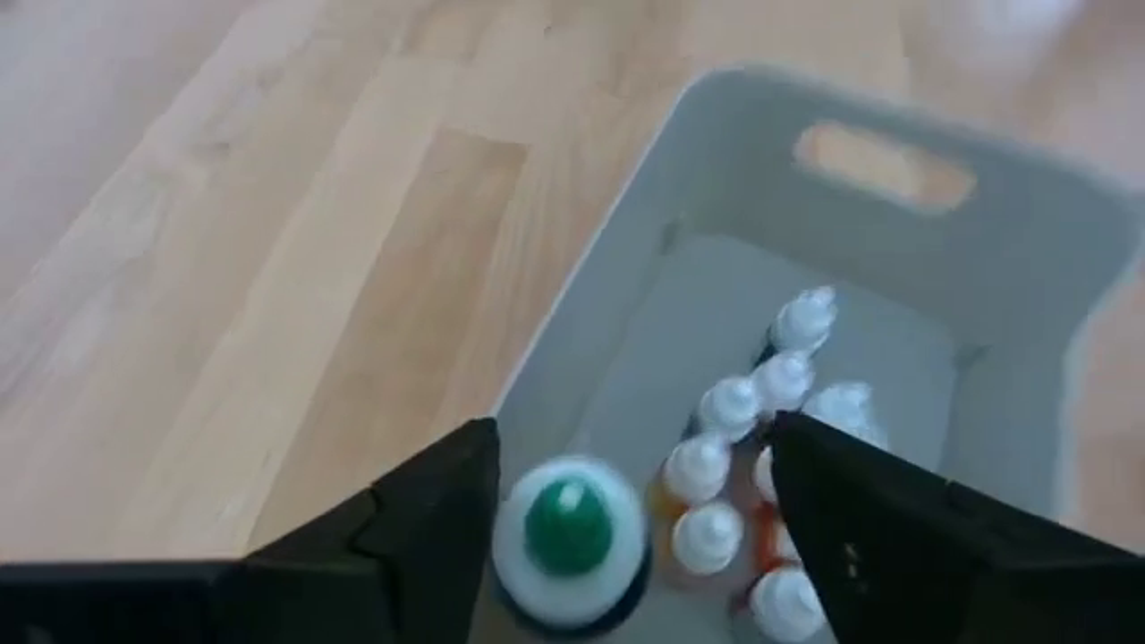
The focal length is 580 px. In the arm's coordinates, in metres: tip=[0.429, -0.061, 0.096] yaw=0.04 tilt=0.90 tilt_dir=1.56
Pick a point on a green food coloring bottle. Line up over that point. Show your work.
Green food coloring bottle: at (571, 533)
Spot straight below the gripper: (592, 538)
Error right in the picture ~ -0.012 m
Error up in the picture ~ -0.019 m
Picture right, in the arm's axes = (cos(yaw), sin(yaw)) = (cos(0.04), sin(0.04)) = (0.999, 0.040)
Picture up, in the arm's axes = (-sin(yaw), cos(yaw)) = (-0.040, 0.999)
Move = error right * picture right + error up * picture up = -0.012 * (0.999, 0.040) + (-0.019) * (-0.040, 0.999) = (-0.011, -0.019) m
New position = tip + move = (0.429, -0.061) + (-0.011, -0.019) = (0.418, -0.080) m
Length of the move = sqrt((-0.011)**2 + (-0.019)**2) = 0.022 m
Already lined up (within 0.02 m)? 0.022 >= 0.02, so no
